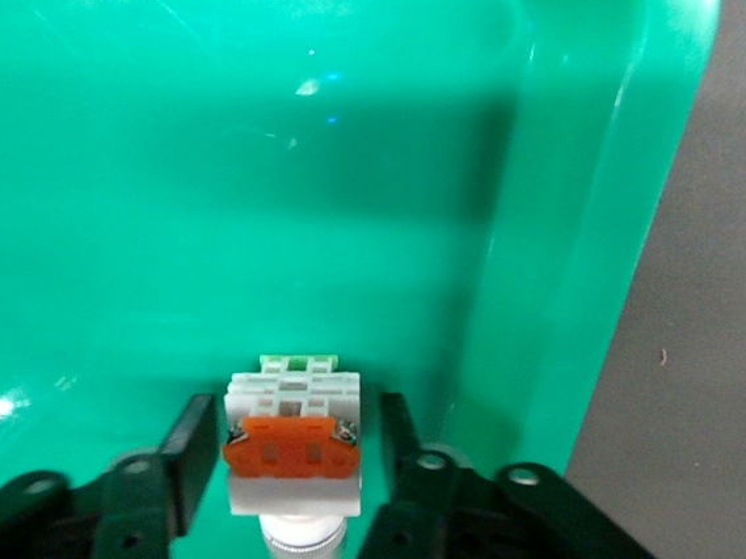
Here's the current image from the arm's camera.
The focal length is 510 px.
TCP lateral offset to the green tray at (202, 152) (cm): left: 2.3
